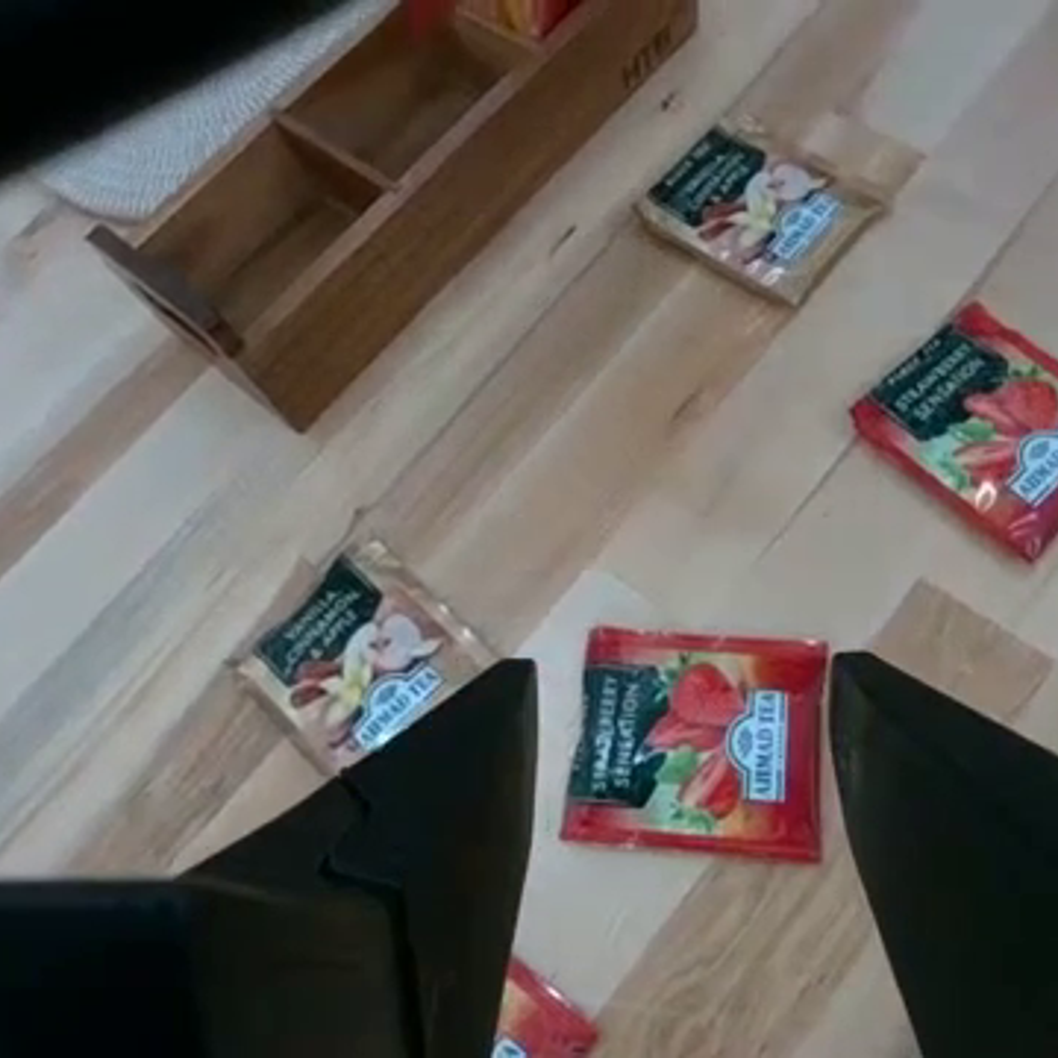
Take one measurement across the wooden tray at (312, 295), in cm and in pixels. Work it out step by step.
True span ~ 8.7 cm
Opposite edges: (334, 66), (498, 226)
Apparent span = sqrt((498 - 334)**2 + (226 - 66)**2) = 229 px
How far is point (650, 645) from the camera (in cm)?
30.2
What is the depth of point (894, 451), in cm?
31.3
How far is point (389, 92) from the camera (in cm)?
38.5
